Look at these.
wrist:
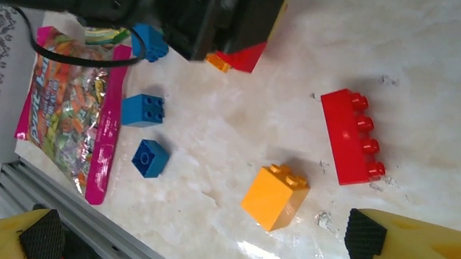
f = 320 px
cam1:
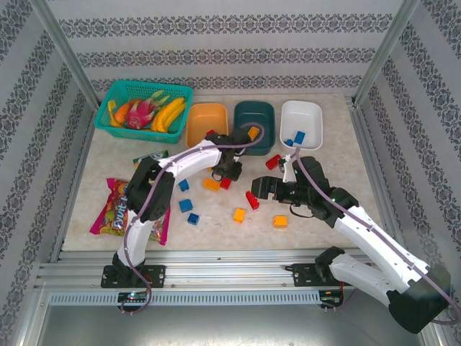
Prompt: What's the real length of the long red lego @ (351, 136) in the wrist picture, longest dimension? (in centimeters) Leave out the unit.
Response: 6.3

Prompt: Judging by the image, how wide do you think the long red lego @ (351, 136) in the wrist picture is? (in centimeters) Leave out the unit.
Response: 3.0

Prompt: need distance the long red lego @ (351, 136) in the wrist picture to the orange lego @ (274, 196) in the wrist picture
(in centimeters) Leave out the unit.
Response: 7.1

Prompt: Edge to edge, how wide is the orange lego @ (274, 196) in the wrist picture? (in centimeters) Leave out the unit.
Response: 4.2

